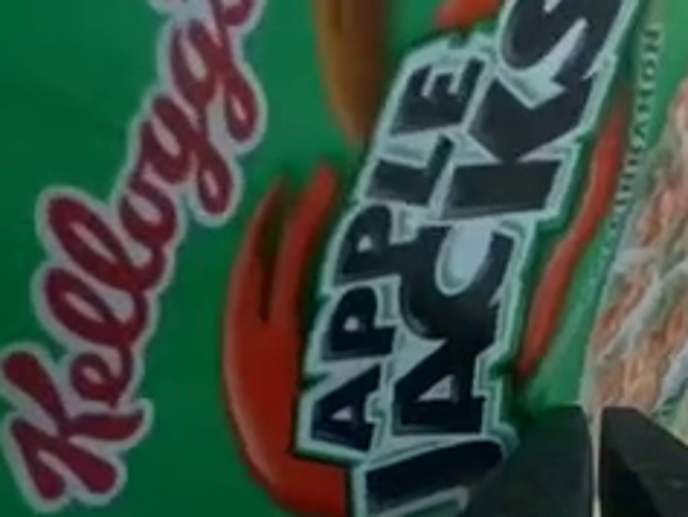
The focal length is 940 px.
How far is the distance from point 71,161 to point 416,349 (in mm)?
37

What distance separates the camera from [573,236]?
0.090 m

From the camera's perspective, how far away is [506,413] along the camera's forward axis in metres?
0.094

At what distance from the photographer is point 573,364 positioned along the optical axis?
0.102 metres

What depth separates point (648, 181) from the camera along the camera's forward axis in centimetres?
9.8

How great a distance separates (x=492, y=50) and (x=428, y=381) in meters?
0.029

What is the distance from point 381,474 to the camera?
3.24 inches

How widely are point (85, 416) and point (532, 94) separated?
4.2 cm

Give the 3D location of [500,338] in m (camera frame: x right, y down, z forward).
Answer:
(0.015, 0.008, 0.087)

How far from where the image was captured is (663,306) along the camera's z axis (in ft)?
0.382

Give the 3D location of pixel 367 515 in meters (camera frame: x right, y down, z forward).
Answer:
(0.002, 0.023, 0.083)

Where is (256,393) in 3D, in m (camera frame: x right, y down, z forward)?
(-0.006, 0.010, 0.068)

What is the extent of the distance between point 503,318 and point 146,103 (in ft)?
0.145

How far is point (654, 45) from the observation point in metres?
0.087

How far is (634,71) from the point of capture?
3.38 inches

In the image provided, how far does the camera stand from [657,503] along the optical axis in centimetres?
7.5
